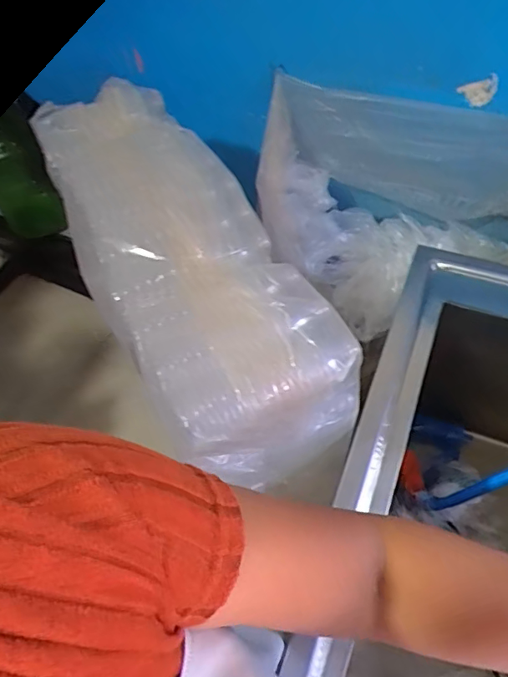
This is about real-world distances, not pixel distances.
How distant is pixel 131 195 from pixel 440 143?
0.526 metres

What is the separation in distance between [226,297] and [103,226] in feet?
0.719

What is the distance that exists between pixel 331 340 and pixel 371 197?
0.538 meters

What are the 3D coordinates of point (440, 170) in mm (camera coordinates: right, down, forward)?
(327, -295, 884)

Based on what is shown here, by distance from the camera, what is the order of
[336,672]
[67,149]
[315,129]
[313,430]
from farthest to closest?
[315,129]
[67,149]
[313,430]
[336,672]

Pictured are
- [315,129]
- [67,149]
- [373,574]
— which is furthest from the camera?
[315,129]

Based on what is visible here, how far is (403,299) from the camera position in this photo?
2.522 feet

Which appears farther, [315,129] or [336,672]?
[315,129]

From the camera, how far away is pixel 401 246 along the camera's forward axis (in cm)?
95.5

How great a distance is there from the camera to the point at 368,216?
1.001 metres

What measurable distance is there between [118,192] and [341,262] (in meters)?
0.443

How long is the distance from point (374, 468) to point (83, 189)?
555 millimetres

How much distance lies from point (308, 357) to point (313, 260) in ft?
1.429

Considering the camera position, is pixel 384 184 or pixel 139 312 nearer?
pixel 139 312

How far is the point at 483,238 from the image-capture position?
954mm

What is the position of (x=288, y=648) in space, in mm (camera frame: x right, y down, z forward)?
(36, 321, 523)

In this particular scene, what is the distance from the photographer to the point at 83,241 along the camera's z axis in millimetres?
725

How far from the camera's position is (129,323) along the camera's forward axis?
57.2cm

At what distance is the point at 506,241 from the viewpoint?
3.122ft

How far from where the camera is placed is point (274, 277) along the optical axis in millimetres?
600

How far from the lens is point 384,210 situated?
99.2 centimetres

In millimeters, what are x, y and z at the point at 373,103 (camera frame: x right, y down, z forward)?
(199, -390, 837)

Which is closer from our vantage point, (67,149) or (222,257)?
(222,257)
